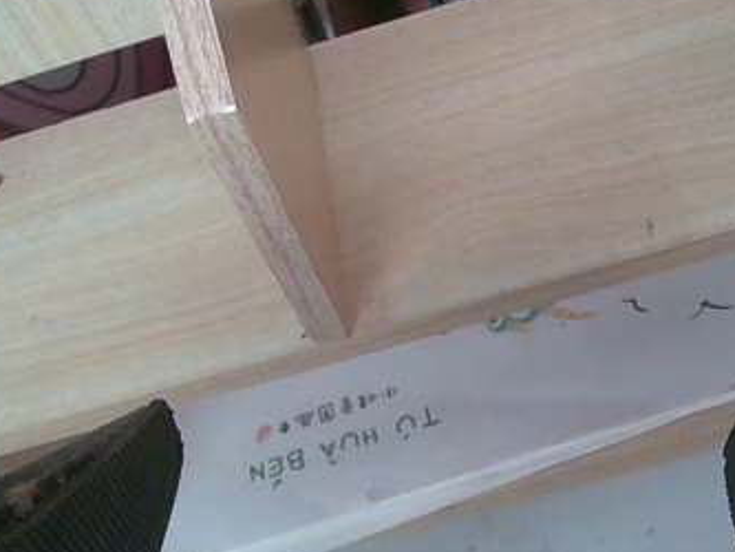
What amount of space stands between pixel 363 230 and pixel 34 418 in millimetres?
116

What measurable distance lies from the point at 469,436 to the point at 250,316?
0.120 m

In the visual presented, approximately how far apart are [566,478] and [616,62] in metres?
0.161

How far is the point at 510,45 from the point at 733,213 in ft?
0.369

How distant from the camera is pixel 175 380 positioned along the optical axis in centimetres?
26.7

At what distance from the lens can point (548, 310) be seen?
1.219 feet

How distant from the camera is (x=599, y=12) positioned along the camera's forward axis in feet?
1.030

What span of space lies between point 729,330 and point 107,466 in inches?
11.02

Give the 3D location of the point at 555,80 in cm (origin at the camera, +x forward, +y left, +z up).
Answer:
(29.8, -6.5, 6.7)

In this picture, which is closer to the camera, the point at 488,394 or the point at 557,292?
the point at 557,292

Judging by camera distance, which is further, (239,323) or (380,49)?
(380,49)

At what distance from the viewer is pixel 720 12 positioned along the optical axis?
0.295 meters

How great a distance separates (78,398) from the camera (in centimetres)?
27.4

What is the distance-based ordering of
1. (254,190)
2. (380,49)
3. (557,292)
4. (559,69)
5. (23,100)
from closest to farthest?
1. (254,190)
2. (557,292)
3. (559,69)
4. (380,49)
5. (23,100)

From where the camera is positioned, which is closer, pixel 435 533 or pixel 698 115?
pixel 698 115

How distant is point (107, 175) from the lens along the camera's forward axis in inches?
13.37

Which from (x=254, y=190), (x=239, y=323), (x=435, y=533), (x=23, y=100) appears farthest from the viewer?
(x=23, y=100)

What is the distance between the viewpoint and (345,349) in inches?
10.23

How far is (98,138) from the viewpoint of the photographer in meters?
0.357

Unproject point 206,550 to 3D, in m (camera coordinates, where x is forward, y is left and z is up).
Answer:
(0.360, 0.065, -0.113)

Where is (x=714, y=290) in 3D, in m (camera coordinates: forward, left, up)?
(0.350, -0.144, -0.006)

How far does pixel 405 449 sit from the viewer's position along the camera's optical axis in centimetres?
35.6
